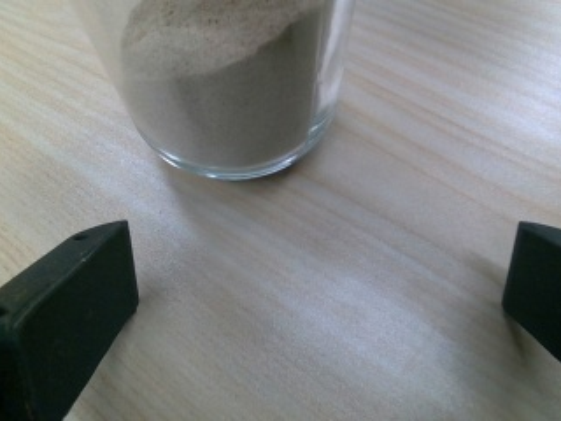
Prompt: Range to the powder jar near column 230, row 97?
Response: About 79 mm

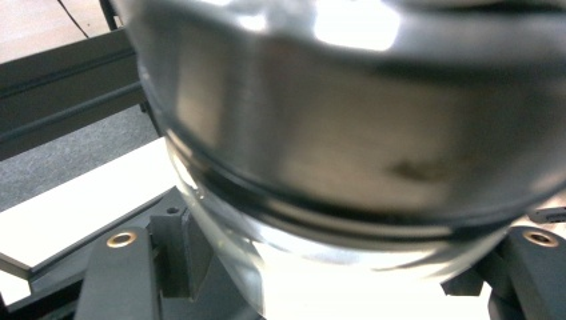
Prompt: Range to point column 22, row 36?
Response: About 1113 mm

